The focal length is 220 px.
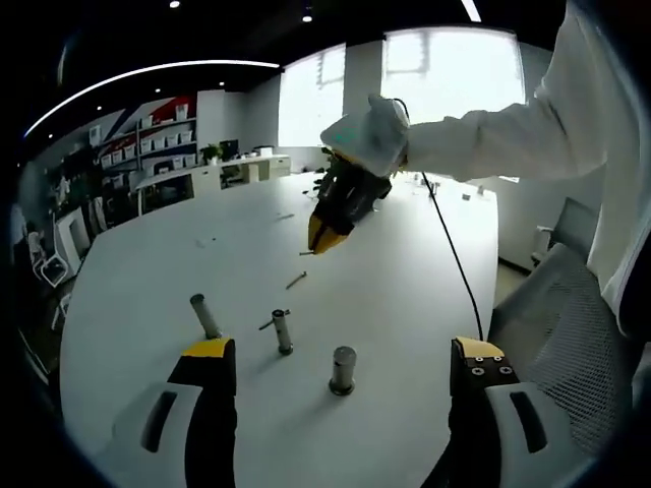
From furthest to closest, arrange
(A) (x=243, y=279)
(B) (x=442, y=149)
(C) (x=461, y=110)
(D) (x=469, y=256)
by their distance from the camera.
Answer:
1. (C) (x=461, y=110)
2. (D) (x=469, y=256)
3. (A) (x=243, y=279)
4. (B) (x=442, y=149)

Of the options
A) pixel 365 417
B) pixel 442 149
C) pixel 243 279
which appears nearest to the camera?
pixel 365 417

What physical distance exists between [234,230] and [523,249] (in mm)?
2576

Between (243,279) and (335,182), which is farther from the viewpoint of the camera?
(243,279)

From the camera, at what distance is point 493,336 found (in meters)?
0.255

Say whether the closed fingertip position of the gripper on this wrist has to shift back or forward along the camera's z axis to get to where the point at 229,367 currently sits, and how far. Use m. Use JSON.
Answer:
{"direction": "back", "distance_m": 0.035}

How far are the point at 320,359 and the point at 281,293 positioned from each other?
0.136 meters

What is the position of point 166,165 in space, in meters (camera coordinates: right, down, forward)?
(-3.837, -1.853, 3.364)

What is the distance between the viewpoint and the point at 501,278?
5.418 feet

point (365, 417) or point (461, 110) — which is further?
point (461, 110)

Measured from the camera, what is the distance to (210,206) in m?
0.720

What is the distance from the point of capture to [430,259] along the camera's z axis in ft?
1.420

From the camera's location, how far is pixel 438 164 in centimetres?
22.5

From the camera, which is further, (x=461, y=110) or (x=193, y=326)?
(x=461, y=110)

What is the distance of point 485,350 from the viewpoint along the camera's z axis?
8.1 cm

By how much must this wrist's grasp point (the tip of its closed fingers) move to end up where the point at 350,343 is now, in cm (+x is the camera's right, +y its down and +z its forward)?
(1.1, 5.9, 13.3)

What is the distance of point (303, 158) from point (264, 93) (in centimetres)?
214.2

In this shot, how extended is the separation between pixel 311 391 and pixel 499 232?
248.6 cm

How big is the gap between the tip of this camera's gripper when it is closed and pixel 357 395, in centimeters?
11.7

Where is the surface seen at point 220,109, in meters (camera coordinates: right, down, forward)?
(-2.903, -3.405, 3.851)

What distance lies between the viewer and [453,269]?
402 millimetres

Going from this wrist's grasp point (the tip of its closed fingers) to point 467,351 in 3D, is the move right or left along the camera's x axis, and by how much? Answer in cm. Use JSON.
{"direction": "right", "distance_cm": 6.0}

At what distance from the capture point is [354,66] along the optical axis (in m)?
2.224

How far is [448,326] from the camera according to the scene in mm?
267

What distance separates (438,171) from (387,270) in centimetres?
21.3

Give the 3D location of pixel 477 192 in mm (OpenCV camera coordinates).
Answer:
(998, -403, 1284)

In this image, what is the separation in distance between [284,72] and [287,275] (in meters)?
4.696
